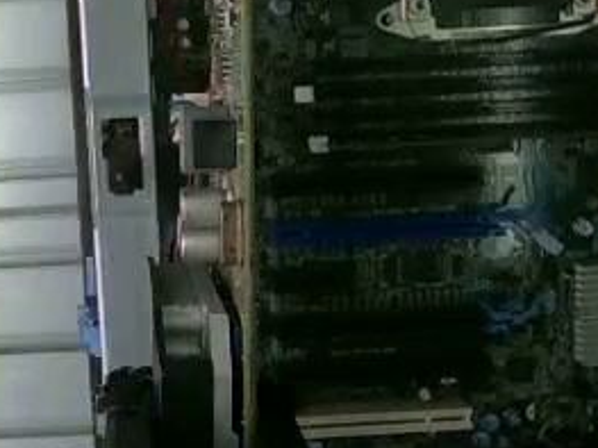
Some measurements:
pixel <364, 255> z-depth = 16 inches
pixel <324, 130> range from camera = 15 inches
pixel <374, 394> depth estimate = 16 inches
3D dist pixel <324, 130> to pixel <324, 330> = 3 inches
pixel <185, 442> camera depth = 5 inches
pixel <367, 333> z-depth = 16 inches
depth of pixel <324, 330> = 16 inches
